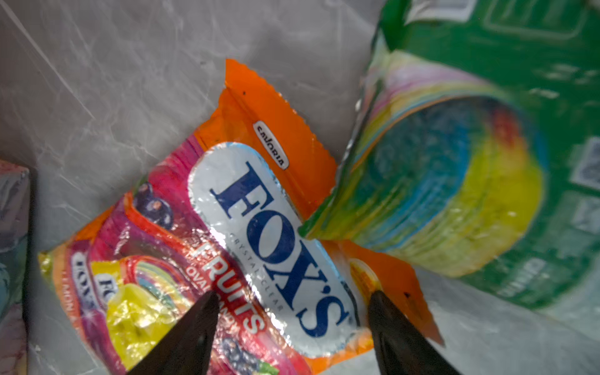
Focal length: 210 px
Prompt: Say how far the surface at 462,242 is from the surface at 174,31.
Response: 16.0 centimeters.

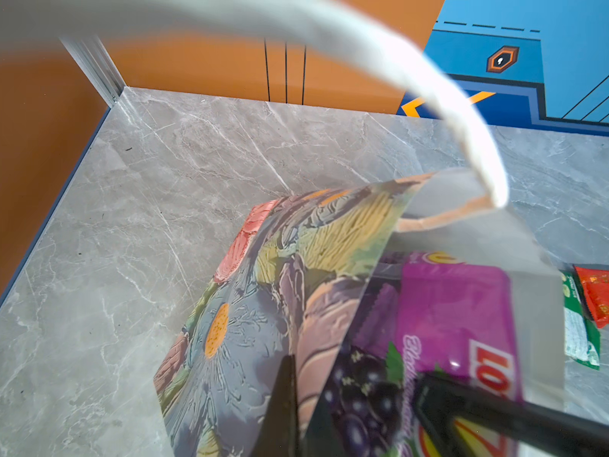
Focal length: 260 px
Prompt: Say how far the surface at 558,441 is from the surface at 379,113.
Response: 55.0 centimeters.

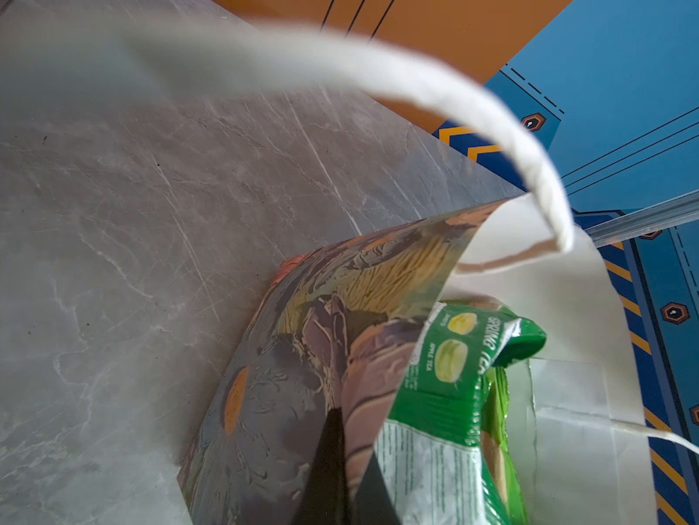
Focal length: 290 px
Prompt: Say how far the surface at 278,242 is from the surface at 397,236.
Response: 26.7 centimeters.

